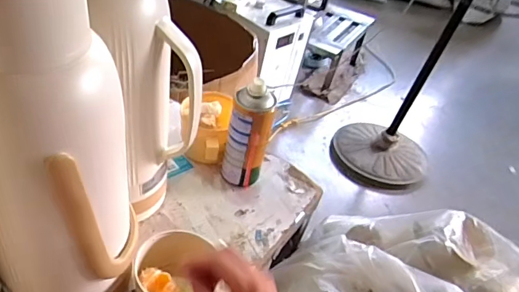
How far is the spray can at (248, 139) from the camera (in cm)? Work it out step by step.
Opposite edges: (260, 78), (237, 186)
Physical size ≈ 17.3 cm
Apparent size = √((260 − 237)² + (186 − 78)²) = 110 px
Focal length ≈ 450 px
Depth = focal length × physical size / apparent size = 450 × 17.3 / 110 = 70.8 cm
